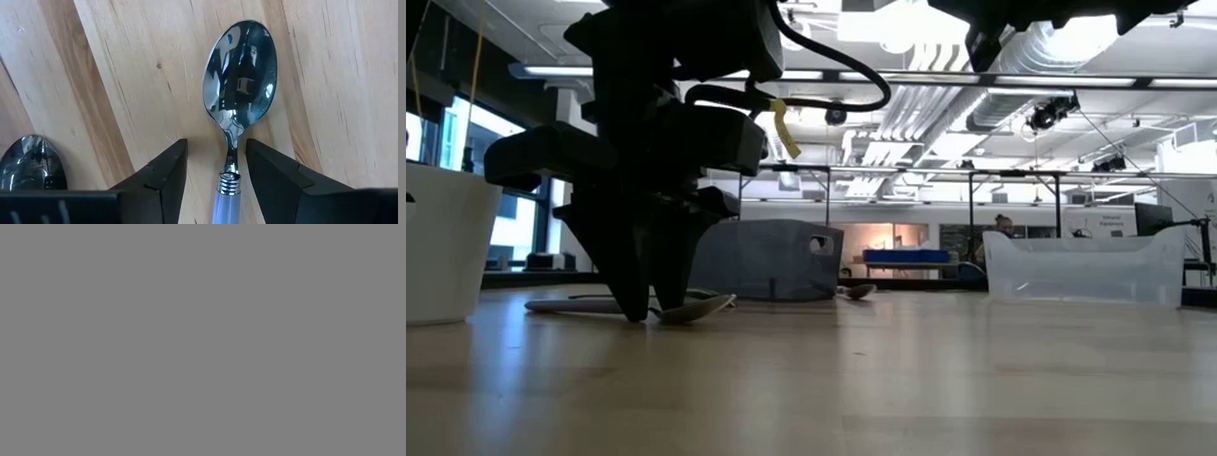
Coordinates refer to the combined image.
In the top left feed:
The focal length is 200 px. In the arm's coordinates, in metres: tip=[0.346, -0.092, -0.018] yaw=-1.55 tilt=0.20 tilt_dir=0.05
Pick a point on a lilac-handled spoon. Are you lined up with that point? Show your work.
Lilac-handled spoon: at (239, 106)
Where the gripper would land: (218, 148)
Offset right in the picture: about 0.009 m
Offset up in the picture: about 0.025 m
Picture right, in the arm's axes = (cos(yaw), sin(yaw)) = (cos(-1.55), sin(-1.55)) = (0.021, -1.000)
Picture up, in the arm's axes = (-sin(yaw), cos(yaw)) = (1.000, 0.021)
Move = offset right * picture right + offset up * picture up = 0.009 * (0.021, -1.000) + 0.025 * (1.000, 0.021) = (0.025, -0.008) m
Goal = tip + move = (0.346, -0.092) + (0.025, -0.008) = (0.371, -0.100) m
Length of the move = sqrt(0.025^2 + (-0.008)^2) = 0.026 m
Lined up (within 0.02 m)? 0.026 >= 0.02, so no
